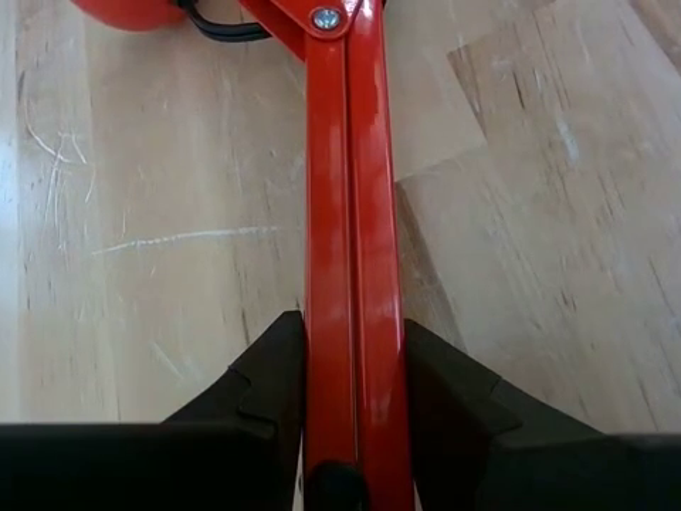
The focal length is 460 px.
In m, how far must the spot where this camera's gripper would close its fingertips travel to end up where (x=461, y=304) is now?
0.03

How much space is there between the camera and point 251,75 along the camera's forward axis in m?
0.17

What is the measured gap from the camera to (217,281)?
0.14m

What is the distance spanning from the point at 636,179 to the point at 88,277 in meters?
0.17

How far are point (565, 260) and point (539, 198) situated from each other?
0.02 metres

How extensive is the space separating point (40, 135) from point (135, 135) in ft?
0.20

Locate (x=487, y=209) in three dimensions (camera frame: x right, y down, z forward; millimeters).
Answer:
(38, -12, 123)

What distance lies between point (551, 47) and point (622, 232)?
2.18 inches

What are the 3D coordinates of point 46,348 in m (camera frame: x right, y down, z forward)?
(-0.110, 0.035, 0.163)

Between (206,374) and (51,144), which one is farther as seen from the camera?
(51,144)

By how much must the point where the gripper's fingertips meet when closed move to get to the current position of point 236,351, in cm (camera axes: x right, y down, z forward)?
(-3.4, 0.9, 2.7)

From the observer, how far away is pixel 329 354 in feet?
0.29

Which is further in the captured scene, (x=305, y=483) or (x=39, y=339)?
(x=39, y=339)

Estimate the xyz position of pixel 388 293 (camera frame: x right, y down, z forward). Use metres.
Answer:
(0.009, 0.008, 0.094)

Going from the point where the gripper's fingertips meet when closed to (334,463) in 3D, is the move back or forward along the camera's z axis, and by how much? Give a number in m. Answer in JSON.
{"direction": "back", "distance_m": 0.027}

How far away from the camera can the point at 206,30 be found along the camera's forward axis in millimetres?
168

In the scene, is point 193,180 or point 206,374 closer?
point 206,374

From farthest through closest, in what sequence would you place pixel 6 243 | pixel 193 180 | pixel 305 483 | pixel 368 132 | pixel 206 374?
1. pixel 6 243
2. pixel 193 180
3. pixel 206 374
4. pixel 368 132
5. pixel 305 483

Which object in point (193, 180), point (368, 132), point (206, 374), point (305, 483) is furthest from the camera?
point (193, 180)

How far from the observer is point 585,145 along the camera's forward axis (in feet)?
0.39

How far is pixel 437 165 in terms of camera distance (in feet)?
0.43

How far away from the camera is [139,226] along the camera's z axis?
6.44 inches

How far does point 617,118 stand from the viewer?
0.12 m

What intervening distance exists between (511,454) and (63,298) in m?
0.17

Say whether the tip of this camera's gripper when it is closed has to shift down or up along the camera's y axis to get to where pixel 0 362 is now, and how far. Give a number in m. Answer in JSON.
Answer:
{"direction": "down", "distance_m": 0.022}

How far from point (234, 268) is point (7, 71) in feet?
0.61

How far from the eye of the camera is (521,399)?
6.8 cm
